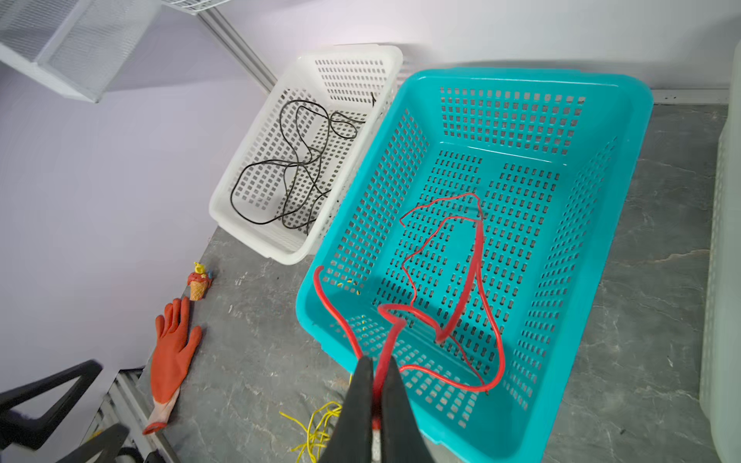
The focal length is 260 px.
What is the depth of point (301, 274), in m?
0.458
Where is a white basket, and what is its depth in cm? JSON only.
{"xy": [335, 76], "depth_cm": 50.3}
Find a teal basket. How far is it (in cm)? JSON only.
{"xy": [528, 139], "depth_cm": 33.9}
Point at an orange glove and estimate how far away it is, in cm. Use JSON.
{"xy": [173, 354], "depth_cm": 49.8}
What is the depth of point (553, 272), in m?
0.268
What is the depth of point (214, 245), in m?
0.592
